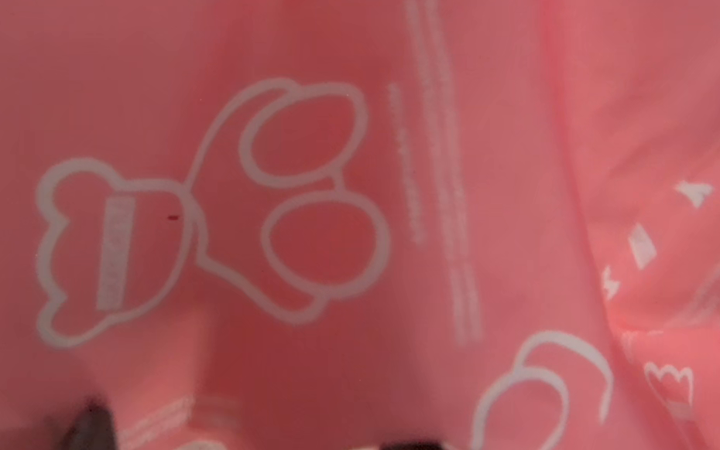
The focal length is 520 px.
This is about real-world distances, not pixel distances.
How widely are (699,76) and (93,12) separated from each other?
116 mm

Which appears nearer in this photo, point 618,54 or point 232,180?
point 232,180

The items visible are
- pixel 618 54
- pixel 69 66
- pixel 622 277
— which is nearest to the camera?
pixel 69 66

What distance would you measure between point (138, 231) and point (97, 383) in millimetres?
28

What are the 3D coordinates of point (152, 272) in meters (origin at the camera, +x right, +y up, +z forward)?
(-0.037, -0.008, 0.089)

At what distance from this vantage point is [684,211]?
0.13 m

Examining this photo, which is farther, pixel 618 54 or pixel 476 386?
pixel 618 54

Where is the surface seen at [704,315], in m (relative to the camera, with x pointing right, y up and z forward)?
(0.081, -0.019, 0.149)

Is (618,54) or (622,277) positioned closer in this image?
(618,54)

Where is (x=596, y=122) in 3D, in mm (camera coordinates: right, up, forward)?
(49, 21, 121)

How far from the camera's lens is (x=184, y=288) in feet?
0.30

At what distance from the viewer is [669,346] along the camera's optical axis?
151 millimetres

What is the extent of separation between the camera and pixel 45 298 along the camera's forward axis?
8.4 centimetres

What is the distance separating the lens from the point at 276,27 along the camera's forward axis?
82mm

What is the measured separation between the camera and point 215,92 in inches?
3.26

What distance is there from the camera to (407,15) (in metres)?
0.08

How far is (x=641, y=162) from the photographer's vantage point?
12.5 cm

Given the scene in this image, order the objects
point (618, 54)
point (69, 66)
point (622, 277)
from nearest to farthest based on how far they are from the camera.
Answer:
point (69, 66)
point (618, 54)
point (622, 277)

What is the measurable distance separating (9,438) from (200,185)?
0.179ft

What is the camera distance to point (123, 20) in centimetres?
7.3
